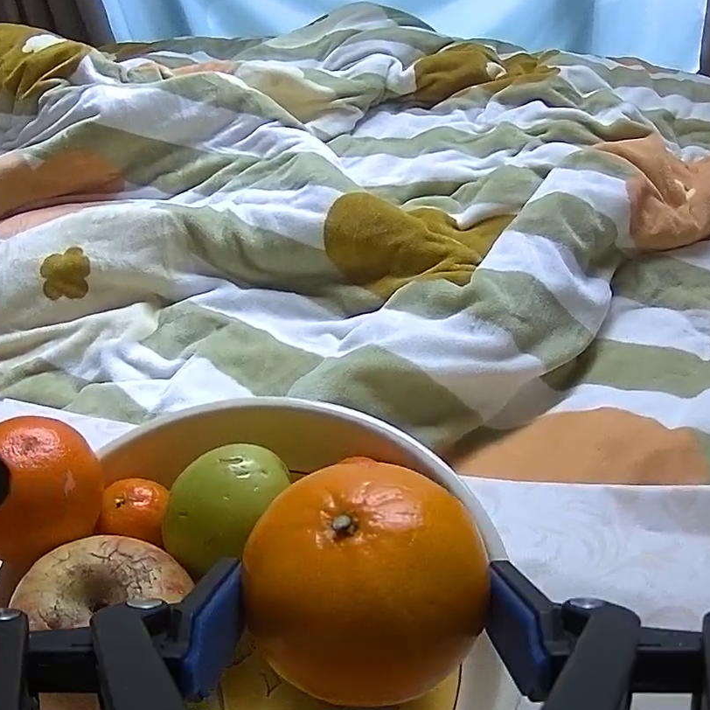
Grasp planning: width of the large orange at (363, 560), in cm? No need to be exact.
Close to 5 centimeters.
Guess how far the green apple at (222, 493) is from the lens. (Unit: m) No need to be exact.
About 0.21 meters.
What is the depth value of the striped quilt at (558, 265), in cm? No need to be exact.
53 centimeters.
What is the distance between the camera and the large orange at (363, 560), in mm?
Looks like 112 millimeters.
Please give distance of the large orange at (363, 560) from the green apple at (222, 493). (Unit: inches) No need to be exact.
That's roughly 4 inches.
